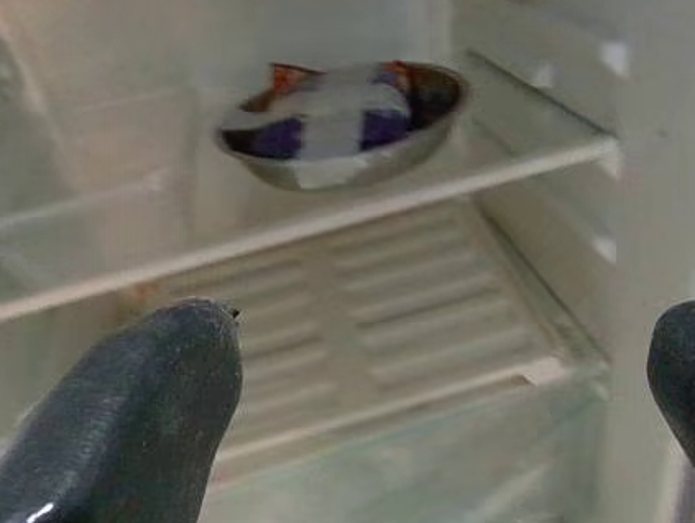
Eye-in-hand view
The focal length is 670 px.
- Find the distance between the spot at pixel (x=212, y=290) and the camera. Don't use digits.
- sixty-two centimetres
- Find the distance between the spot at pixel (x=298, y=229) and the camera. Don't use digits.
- thirty-eight centimetres
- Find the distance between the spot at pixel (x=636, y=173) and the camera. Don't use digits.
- thirty-nine centimetres
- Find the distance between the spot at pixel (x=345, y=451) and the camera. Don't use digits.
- forty-nine centimetres
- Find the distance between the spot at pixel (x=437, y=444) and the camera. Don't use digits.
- fifty-one centimetres
